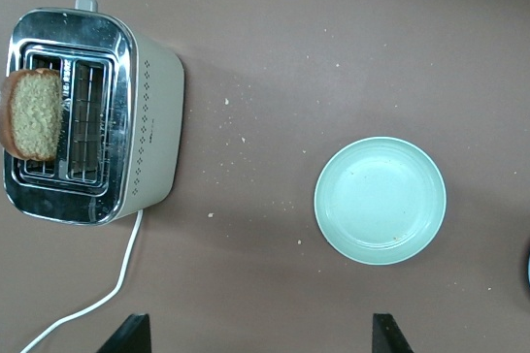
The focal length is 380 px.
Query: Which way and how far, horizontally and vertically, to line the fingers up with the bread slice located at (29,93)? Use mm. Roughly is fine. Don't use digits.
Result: two hundred seventy-two millimetres to the left / one hundred thirty-five millimetres up
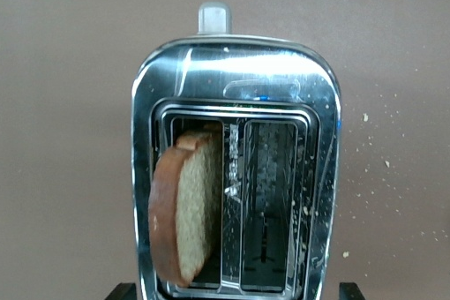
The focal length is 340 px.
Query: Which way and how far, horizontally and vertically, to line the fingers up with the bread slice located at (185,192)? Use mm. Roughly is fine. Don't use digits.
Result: thirty-nine millimetres to the left / thirty-six millimetres up
